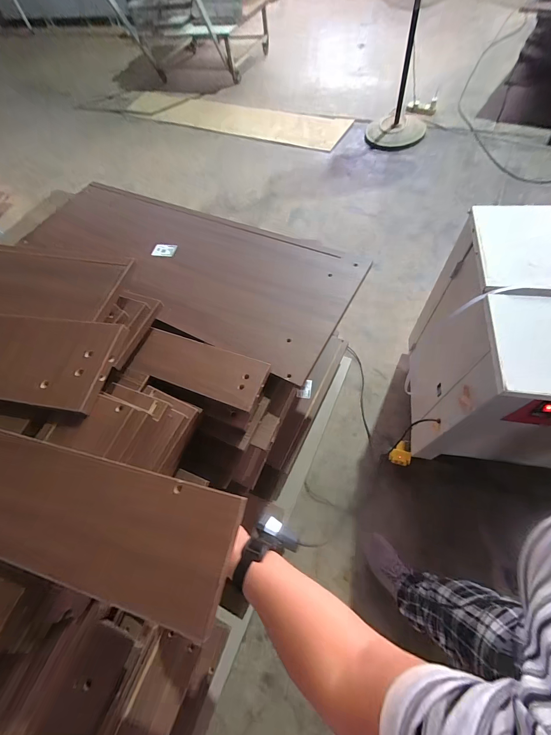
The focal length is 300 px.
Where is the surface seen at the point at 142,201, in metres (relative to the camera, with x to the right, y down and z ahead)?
(-0.398, -0.498, 0.887)

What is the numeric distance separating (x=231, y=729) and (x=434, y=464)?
1077mm

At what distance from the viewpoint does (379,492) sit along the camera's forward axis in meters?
1.14

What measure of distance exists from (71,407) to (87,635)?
1.219 feet

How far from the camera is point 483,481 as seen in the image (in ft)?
3.62

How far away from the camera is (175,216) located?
32.85 inches

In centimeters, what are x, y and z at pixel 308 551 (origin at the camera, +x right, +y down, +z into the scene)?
(12.3, 67.7, 109.3)

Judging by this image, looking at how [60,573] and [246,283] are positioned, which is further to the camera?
[246,283]

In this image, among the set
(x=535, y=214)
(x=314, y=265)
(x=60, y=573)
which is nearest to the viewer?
(x=60, y=573)

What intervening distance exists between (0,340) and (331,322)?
586 mm

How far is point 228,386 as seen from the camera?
0.55 meters

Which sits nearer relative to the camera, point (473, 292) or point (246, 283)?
point (246, 283)

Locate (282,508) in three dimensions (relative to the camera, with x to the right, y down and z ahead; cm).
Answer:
(2.6, 54.3, 114.0)

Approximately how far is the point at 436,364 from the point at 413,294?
72.5 centimetres

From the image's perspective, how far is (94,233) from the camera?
2.753 feet

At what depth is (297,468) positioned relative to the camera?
1.19m

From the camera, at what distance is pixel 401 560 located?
103.5 centimetres

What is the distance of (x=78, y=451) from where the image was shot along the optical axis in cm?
39.6

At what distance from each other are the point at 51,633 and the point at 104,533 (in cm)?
18.8

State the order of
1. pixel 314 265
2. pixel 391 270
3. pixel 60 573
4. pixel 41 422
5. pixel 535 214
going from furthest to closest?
pixel 391 270 > pixel 535 214 > pixel 314 265 > pixel 41 422 > pixel 60 573

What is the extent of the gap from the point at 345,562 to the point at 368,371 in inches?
31.56

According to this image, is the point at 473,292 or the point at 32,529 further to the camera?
the point at 473,292

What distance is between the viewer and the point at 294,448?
0.83 metres
